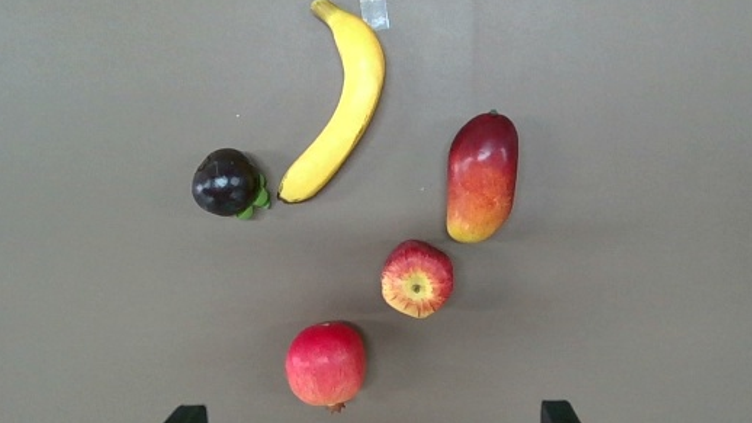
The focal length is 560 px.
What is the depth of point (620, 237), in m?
0.558
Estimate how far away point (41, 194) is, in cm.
56.2
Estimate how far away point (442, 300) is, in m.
0.512
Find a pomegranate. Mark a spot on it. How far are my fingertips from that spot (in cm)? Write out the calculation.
Where the fingertips would meet: pixel (378, 415), depth ≈ 16.4 cm
Pomegranate: pixel (325, 362), depth ≈ 52.2 cm
Forward = object depth - fingertip depth = 52.2 - 16.4 = 35.8 cm
Right of the fingertips ≈ -7.1 cm
Down from the fingertips ≈ 8.6 cm
Distance = sqrt(forward^2 + right^2 + down^2) = sqrt(35.8^2 + (-7.1)^2 + 8.6^2) = 37.5 cm
